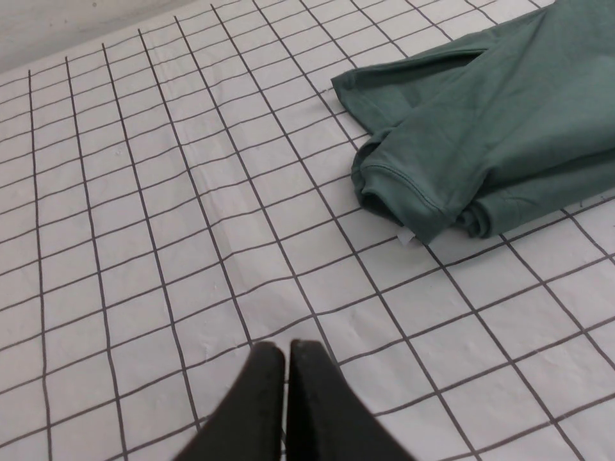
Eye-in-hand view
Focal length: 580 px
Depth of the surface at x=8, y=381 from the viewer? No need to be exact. 40 cm
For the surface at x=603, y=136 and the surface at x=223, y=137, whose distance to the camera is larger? the surface at x=223, y=137
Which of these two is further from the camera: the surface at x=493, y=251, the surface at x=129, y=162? the surface at x=129, y=162
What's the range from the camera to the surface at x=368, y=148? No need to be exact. 47 cm
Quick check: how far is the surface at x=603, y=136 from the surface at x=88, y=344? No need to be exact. 38 cm
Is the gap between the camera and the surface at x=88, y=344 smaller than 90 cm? yes
